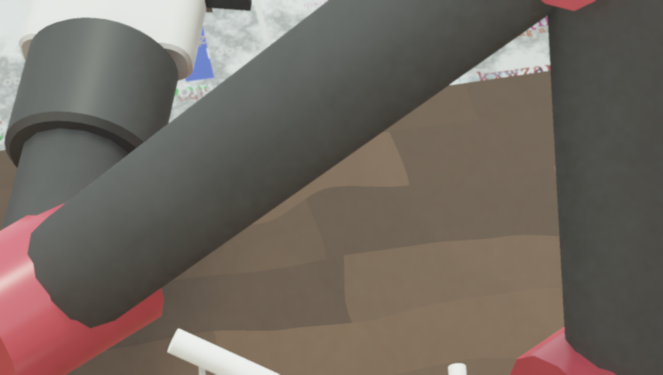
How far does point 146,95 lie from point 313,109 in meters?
0.183

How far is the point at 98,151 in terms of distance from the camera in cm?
99.9

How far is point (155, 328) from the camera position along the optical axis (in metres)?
1.117

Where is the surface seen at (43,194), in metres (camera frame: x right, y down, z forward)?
(-0.126, 0.003, 0.984)

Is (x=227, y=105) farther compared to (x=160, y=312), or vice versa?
(x=160, y=312)

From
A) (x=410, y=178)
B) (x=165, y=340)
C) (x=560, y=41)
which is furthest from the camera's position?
(x=410, y=178)

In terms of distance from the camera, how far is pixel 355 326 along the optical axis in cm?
111.6

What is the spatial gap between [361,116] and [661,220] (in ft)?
0.403

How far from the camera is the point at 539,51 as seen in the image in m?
2.601

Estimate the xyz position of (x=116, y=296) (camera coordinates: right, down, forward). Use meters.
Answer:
(-0.091, 0.046, 0.943)

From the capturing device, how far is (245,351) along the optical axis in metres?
1.106

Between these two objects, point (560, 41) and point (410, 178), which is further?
point (410, 178)

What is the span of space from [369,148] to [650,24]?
412mm

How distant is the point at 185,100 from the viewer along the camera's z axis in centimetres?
255.5

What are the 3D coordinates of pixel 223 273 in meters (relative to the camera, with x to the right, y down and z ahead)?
(-0.055, 0.044, 1.140)

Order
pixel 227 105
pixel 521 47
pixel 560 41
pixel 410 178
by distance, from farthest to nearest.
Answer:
pixel 521 47, pixel 410 178, pixel 227 105, pixel 560 41

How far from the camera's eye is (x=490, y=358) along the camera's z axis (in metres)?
1.102

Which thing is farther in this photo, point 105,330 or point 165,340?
point 165,340

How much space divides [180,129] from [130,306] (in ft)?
0.326

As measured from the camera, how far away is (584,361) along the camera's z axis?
919mm

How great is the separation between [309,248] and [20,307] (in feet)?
0.785

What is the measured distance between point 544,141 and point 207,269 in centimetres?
19.8

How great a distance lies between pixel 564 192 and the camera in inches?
34.24
